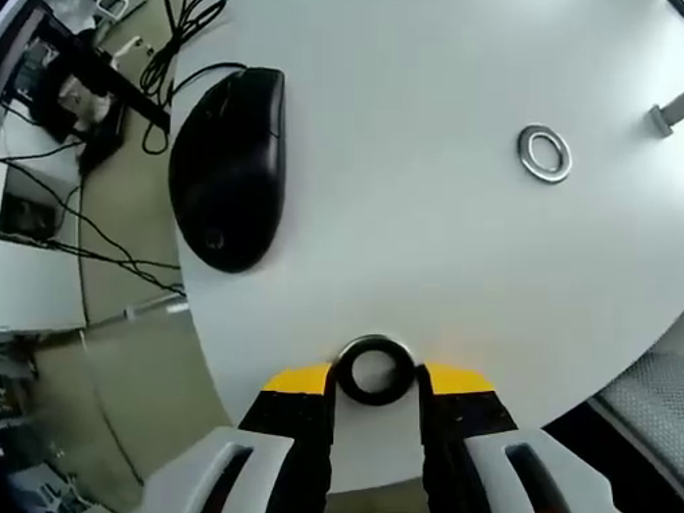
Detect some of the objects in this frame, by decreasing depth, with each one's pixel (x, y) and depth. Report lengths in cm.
silver metal ring: [527, 136]; 14.5 cm
black computer mouse: [227, 172]; 12.1 cm

